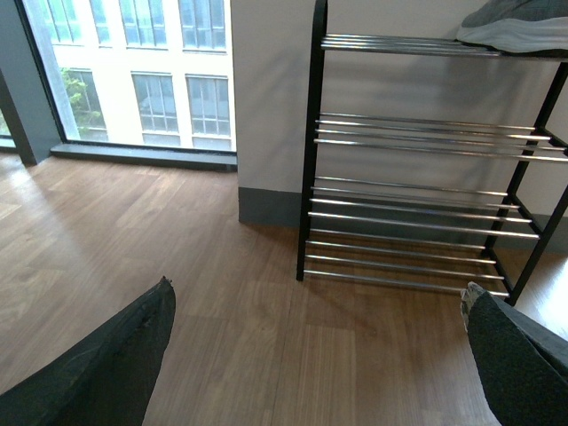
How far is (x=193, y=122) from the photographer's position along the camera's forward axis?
4.854 ft

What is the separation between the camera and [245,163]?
953 mm

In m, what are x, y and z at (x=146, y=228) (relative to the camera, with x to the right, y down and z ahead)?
(-0.388, 0.028, 1.002)

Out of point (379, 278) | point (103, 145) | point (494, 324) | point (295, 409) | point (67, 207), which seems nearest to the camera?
point (494, 324)

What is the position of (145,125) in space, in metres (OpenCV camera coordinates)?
(-0.591, -0.399, 1.512)

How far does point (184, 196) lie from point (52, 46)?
0.869 meters

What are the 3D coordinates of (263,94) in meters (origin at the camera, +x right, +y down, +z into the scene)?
(-0.049, -0.292, 0.832)

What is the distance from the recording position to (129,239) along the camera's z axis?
0.961 metres

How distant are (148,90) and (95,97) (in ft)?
0.776

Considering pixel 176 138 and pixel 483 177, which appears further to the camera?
pixel 176 138

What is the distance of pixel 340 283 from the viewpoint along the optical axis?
31.70 inches

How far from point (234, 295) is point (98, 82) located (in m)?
1.176

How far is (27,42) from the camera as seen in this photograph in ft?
4.184

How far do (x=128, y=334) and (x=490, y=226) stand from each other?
1020 millimetres

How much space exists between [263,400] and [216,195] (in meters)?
0.708

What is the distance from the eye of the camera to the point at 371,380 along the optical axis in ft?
2.018

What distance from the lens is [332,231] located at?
3.066ft

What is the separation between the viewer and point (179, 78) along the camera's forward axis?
1404 millimetres

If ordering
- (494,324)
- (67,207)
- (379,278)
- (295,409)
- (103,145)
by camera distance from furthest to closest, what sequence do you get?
(103,145) > (67,207) > (379,278) > (295,409) > (494,324)

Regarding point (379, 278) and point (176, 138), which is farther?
point (176, 138)

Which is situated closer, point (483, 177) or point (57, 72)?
point (483, 177)

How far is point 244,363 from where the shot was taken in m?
0.640

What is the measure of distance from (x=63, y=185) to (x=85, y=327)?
73.4 cm
